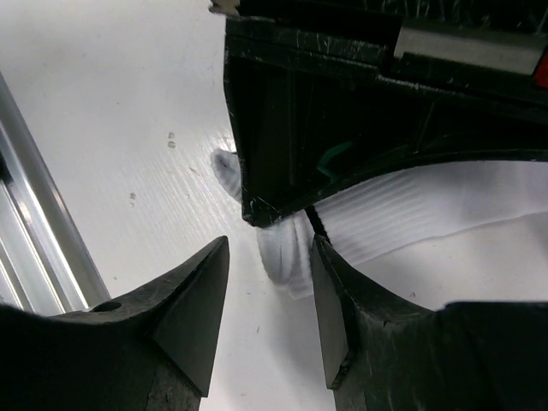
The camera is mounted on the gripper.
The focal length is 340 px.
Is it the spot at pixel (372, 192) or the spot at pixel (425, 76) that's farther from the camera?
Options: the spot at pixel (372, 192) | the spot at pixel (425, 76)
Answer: the spot at pixel (372, 192)
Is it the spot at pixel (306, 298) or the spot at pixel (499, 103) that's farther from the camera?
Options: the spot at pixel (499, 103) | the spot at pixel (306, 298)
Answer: the spot at pixel (306, 298)
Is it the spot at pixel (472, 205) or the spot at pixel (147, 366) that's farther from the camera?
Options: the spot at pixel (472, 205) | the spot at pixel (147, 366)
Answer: the spot at pixel (472, 205)
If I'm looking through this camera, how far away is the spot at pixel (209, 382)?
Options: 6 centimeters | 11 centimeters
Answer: 11 centimeters
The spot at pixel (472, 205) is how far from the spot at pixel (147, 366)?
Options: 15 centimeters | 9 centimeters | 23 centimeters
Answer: 15 centimeters
